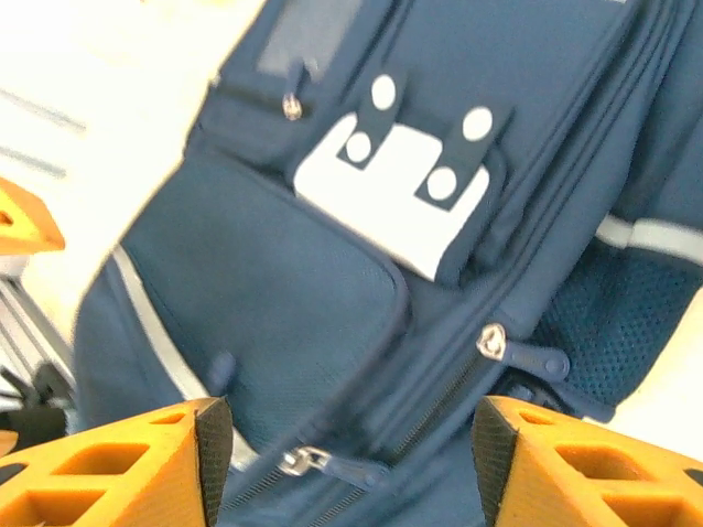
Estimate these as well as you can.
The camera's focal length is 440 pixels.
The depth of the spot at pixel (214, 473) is 8.5 cm.
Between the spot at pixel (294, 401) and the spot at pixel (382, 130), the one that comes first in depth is the spot at pixel (294, 401).
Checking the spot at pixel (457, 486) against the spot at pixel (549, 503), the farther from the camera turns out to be the spot at pixel (457, 486).
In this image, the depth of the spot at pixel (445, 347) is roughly 19.0 cm.
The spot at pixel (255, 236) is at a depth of 25.4 cm.
